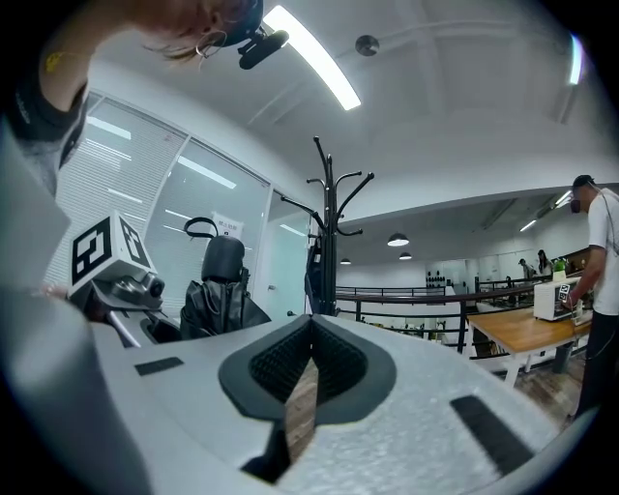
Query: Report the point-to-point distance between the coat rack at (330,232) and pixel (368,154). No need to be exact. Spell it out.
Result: Eight feet
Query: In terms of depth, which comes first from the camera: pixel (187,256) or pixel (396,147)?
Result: Pixel (187,256)
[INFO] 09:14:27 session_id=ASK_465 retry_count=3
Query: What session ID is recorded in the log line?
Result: The session ID is ASK_465.
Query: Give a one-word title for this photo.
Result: Workspace
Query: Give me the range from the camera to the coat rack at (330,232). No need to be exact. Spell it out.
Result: Two feet
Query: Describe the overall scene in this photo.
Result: This is a fisheye view of a bright indoor space with white walls, glass partitions and ceiling lights. A pale gripper with dark jaws fills the foreground, and part of a person leans in at the upper left. On the right, someone in a white shirt and dark cap stands at a wooden table, with a railing and more people beyond.
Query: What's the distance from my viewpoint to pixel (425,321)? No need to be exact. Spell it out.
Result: Thirteen feet
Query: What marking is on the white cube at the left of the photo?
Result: It has bold black-and-white square patterns, like printed marker codes.
